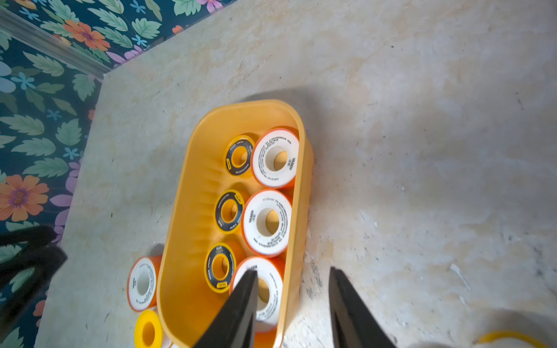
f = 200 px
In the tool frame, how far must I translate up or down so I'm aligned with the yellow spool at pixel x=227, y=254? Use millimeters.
The up/down move of the end effector in its own frame that lines it up with the yellow spool at pixel x=227, y=254 is 107 millimeters down.
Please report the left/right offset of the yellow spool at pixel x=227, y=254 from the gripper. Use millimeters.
Should be 73 millimeters left.
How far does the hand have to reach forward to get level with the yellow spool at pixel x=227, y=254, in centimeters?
10.9 centimeters ahead.
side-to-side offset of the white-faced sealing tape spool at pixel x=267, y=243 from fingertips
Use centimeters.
Roughly 2.0 centimeters left for the white-faced sealing tape spool at pixel x=267, y=243.
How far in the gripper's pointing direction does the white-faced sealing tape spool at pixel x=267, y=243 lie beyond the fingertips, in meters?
Close to 0.096 meters.
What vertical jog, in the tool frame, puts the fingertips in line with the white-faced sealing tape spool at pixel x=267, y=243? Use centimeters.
The gripper's vertical error to the white-faced sealing tape spool at pixel x=267, y=243, expressed in its own frame, is 7.6 centimeters down.
